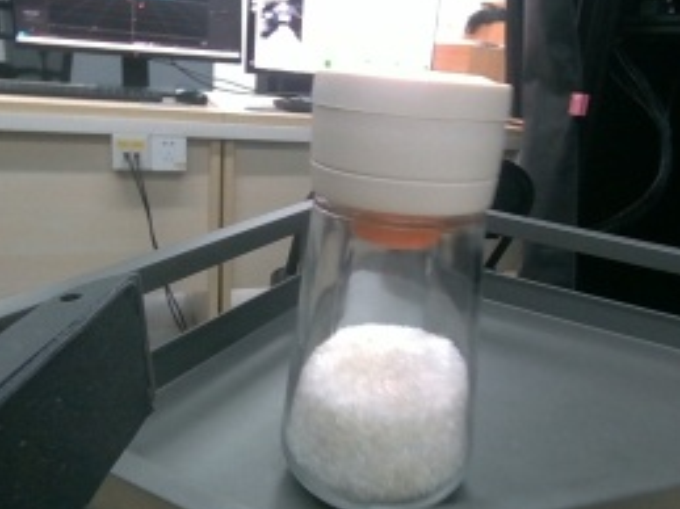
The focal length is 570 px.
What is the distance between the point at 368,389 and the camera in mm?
184

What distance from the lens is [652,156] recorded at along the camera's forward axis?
1415 millimetres

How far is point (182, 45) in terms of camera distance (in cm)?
171.5

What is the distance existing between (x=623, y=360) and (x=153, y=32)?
168.8cm

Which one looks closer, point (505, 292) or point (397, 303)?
point (397, 303)

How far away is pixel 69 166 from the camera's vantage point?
1427 mm

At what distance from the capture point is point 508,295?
1.279ft

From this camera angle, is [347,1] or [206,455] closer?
[206,455]

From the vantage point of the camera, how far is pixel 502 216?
37.7 cm

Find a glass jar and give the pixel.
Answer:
(389, 321)

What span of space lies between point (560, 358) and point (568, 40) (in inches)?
50.16

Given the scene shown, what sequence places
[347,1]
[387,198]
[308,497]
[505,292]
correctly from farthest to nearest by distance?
[347,1], [505,292], [308,497], [387,198]

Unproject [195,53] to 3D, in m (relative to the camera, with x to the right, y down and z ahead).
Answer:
(-0.431, -0.603, 1.734)

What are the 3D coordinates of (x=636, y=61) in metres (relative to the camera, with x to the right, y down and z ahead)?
(0.753, -0.490, 1.405)

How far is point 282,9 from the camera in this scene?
1.722 metres

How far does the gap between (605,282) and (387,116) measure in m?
1.529

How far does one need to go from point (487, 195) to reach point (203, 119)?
1401 millimetres

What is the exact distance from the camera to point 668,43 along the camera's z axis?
1.358 meters
